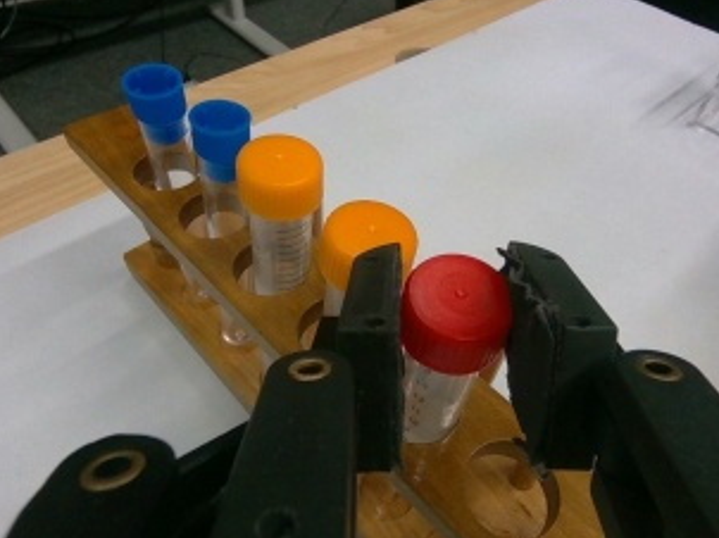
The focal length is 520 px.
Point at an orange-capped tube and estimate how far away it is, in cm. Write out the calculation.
Position in the image: (367, 224)
Edge pixels: (322, 270), (409, 220)
Apparent size = sqrt((409 - 322)^2 + (270 - 220)^2) = 100 px
Actual size: about 2.2 cm
Depth = focal length * actual size / apparent size = 520 * 2.2 / 100 = 11.4 cm
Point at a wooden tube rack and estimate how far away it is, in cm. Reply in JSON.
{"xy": [465, 503], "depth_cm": 11.6}
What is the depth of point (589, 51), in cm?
45.6
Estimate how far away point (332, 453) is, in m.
0.056
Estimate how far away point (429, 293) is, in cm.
8.5
